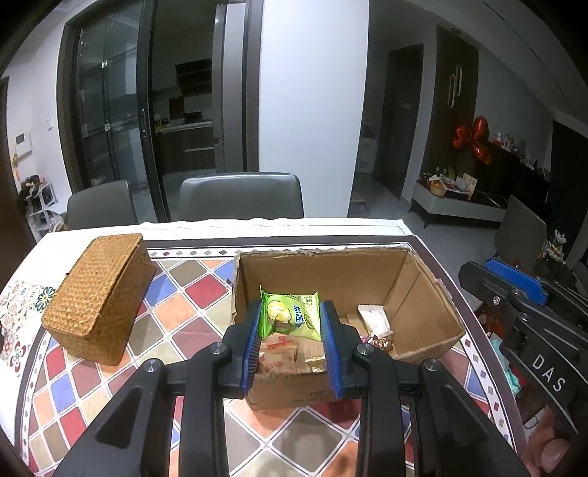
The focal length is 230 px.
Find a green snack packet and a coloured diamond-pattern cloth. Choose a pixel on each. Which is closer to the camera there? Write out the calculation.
Green snack packet: pixel (293, 315), depth ≈ 11.0 cm
Coloured diamond-pattern cloth: pixel (184, 313), depth ≈ 35.6 cm
Depths: 11.0 < 35.6
Closer to the camera: green snack packet
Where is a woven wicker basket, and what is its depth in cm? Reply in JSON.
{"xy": [109, 310], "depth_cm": 25.5}
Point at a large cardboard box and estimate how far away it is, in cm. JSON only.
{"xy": [390, 277], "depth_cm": 30.9}
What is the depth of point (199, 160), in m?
2.94
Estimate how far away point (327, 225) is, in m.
0.61
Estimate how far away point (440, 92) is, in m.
1.49
